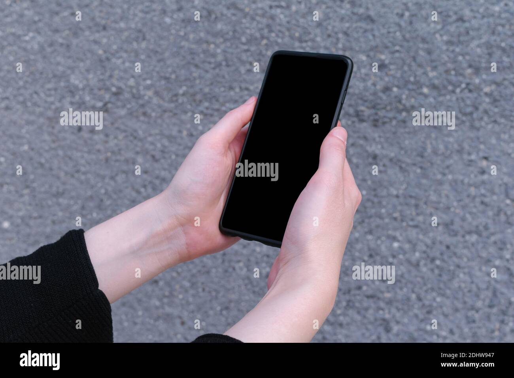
Prompt: For a 10 cm opening, is the black smartphone near (x=284, y=142) narrow enough?
Response: Yes

Prompt: Confirm or deny: the black phone case near (x=333, y=125) is wider than 10 cm.
Response: No

Prompt: From the image, estimate how long the black phone case near (x=333, y=125) really is. Tell me briefly.
Response: Roughly 15.9 cm at its longest.

Prompt: Find the depth of the black phone case near (x=333, y=125). Tell me briefly.
Response: About 53.9 cm.

Prompt: what is distance of the black smartphone near (x=284, y=142) to the camera
Tell me briefly.
Response: 55.5 cm or so.

Prompt: Tell me how long the black smartphone near (x=284, y=142) is, end to end. Tell me briefly.
Response: Around 16.1 cm, longest side.

